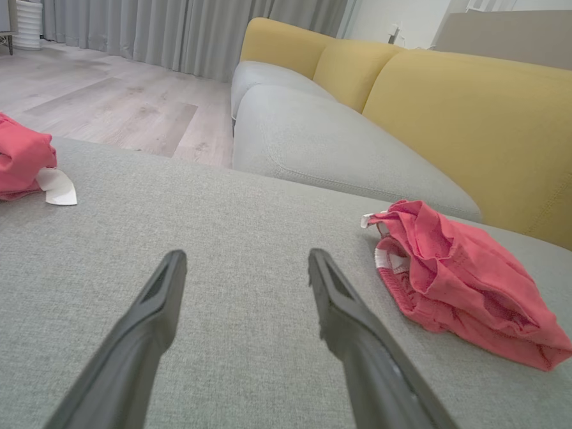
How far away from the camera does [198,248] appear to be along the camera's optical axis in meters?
0.259

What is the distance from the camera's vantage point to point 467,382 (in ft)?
0.752

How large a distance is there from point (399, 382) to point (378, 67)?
182.8 centimetres

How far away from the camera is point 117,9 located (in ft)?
9.883

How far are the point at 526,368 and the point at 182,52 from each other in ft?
12.417

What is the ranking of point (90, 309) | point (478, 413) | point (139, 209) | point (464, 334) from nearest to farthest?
1. point (90, 309)
2. point (478, 413)
3. point (464, 334)
4. point (139, 209)

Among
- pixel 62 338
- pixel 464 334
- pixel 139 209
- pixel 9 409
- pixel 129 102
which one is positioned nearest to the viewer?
pixel 9 409

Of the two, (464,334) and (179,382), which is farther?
(464,334)

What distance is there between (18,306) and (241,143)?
0.890m

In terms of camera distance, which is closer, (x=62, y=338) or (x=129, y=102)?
(x=62, y=338)

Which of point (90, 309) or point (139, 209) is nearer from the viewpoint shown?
point (90, 309)

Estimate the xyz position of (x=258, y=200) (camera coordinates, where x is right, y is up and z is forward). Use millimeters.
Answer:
(-33, 17, 371)

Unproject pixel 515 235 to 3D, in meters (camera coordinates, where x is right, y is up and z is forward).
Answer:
(0.383, -0.037, 0.562)

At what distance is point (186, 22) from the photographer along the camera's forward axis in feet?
10.436

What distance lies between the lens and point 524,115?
811 mm

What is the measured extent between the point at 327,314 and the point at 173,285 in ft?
0.143

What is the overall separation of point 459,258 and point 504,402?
0.348 feet

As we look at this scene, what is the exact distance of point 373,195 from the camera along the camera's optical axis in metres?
0.694

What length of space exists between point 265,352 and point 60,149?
1.187 ft

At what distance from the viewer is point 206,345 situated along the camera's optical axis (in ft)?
0.615

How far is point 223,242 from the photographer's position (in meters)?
0.276

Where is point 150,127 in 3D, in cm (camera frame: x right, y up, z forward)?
(-71.1, 45.7, 159.4)

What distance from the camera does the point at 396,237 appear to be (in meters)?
0.286
